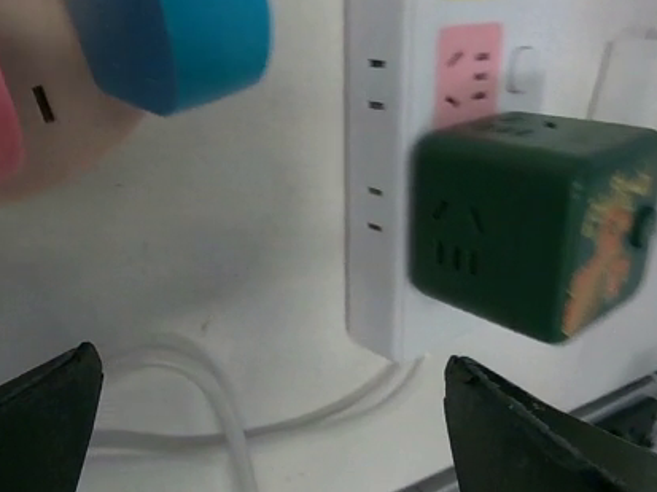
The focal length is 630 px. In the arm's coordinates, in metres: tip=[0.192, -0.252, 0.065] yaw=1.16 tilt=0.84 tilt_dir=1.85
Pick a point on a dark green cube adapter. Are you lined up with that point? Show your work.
Dark green cube adapter: pixel (536, 207)
Spot straight below the gripper: (152, 294)
Gap right in the picture ≈ 0.076 m
Gap up in the picture ≈ 0.030 m
Picture right, in the arm's axes = (cos(yaw), sin(yaw)) = (cos(1.16), sin(1.16)) = (0.399, 0.917)
Picture up, in the arm's axes = (-sin(yaw), cos(yaw)) = (-0.917, 0.399)
Move = gap right * picture right + gap up * picture up = 0.076 * (0.399, 0.917) + 0.030 * (-0.917, 0.399) = (0.003, 0.082) m
Goal = tip + move = (0.192, -0.252) + (0.003, 0.082) = (0.195, -0.170) m
Distance to move = sqrt(0.003^2 + 0.082^2) = 0.082 m
Lined up (within 0.02 m)? 0.082 >= 0.02, so no
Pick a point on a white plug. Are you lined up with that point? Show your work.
White plug: pixel (653, 77)
Spot straight below the gripper: (152, 294)
Gap right in the picture ≈ 0.257 m
Gap up in the picture ≈ 0.057 m
Picture right, in the arm's axes = (cos(yaw), sin(yaw)) = (cos(1.16), sin(1.16)) = (0.399, 0.917)
Picture up, in the arm's axes = (-sin(yaw), cos(yaw)) = (-0.917, 0.399)
Move = gap right * picture right + gap up * picture up = 0.257 * (0.399, 0.917) + 0.057 * (-0.917, 0.399) = (0.050, 0.258) m
Goal = tip + move = (0.192, -0.252) + (0.050, 0.258) = (0.242, 0.006) m
Distance to move = sqrt(0.050^2 + 0.258^2) = 0.263 m
Lined up (within 0.02 m)? 0.263 >= 0.02, so no
